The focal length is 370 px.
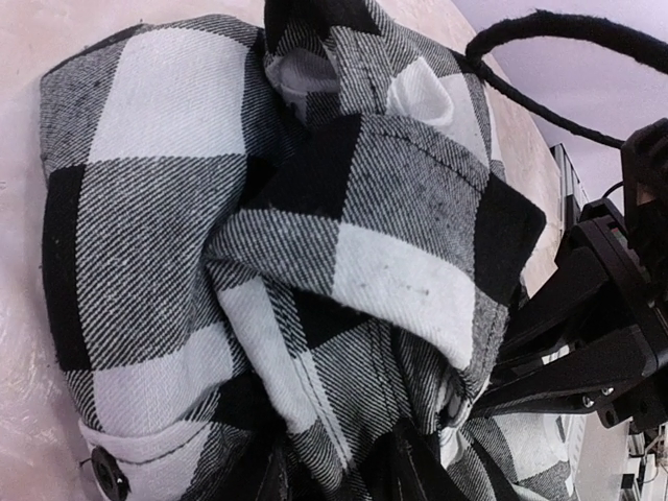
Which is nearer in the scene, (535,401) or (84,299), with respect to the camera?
(84,299)

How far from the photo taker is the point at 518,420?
13.7cm

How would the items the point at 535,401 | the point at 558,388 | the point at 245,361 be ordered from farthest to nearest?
the point at 535,401 > the point at 558,388 > the point at 245,361

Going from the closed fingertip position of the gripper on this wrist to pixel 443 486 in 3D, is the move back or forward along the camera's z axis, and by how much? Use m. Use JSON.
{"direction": "back", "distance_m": 0.034}

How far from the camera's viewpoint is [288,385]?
7.9cm

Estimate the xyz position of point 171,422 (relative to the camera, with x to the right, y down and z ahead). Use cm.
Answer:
(-3.2, 3.4, 6.3)

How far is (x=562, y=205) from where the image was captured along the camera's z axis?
0.386 meters

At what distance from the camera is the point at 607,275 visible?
11.7 cm

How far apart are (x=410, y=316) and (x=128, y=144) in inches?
2.76

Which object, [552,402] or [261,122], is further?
[552,402]

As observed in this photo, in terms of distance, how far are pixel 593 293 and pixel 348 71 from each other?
118mm

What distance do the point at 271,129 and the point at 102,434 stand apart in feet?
0.288

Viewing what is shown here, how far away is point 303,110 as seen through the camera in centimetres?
9.9

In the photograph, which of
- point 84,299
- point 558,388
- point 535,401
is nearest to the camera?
point 84,299

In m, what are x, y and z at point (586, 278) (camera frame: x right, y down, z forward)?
(0.097, 0.010, 0.120)

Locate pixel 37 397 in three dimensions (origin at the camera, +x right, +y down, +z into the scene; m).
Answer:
(-0.076, 0.037, 0.068)

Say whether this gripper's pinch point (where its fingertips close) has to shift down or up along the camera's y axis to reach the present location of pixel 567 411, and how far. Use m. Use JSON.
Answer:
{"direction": "down", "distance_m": 0.022}

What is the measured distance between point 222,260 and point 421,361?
5.3cm

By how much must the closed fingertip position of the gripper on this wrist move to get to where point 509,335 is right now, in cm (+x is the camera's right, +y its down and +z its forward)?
(6.5, -1.9, 3.3)

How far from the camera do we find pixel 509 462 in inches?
4.97

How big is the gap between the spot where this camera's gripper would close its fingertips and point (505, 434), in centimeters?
8.6

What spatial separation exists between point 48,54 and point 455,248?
139 millimetres

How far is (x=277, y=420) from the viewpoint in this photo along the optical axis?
0.084 metres

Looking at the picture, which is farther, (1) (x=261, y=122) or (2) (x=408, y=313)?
(1) (x=261, y=122)

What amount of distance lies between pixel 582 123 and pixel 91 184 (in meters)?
0.580

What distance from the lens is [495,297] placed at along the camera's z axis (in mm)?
90

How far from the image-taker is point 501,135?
299mm
